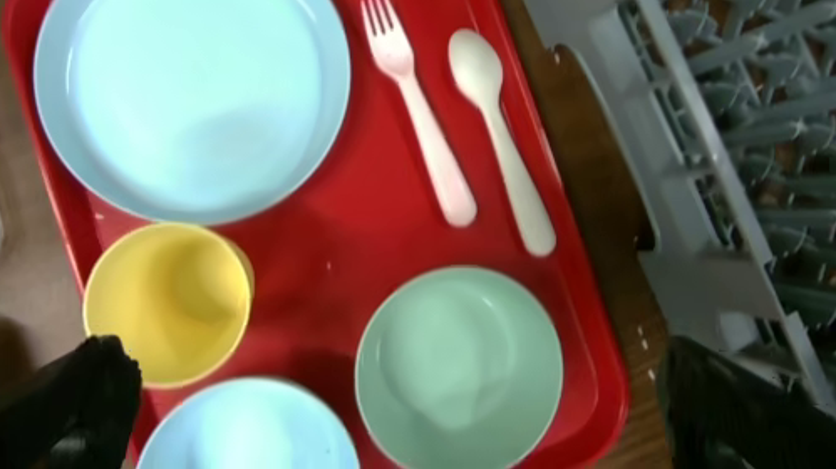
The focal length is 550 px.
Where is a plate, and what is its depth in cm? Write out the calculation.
Location: (193, 71)
Opposite edges: (34, 74), (349, 74)
Span in the image = 349 - 34 = 315 px
Real span ~ 18.4 cm
Depth = focal length * real span / span in the image = 550 * 18.4 / 315 = 32.1 cm
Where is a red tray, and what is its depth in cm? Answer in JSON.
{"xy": [314, 272], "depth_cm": 34.3}
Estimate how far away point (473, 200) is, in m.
0.351
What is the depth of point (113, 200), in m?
0.314
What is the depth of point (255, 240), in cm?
34.1
